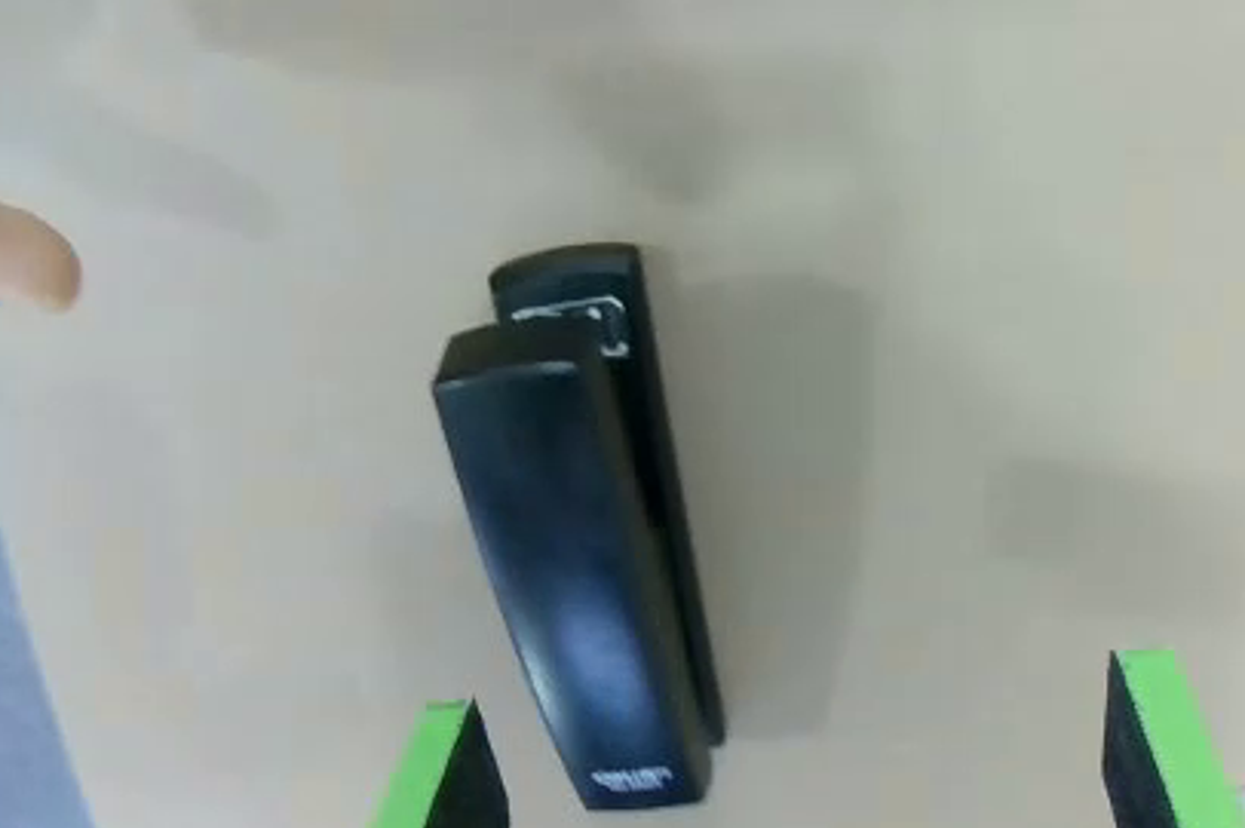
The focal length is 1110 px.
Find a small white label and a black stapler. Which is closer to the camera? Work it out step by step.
Small white label: at (627, 780), depth ≈ 22.7 cm
Black stapler: at (550, 394), depth ≈ 18.4 cm
Compare the depths: 18.4 < 22.7
Closer: black stapler
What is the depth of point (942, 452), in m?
0.242
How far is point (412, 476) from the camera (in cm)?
25.5
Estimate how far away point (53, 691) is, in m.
0.285
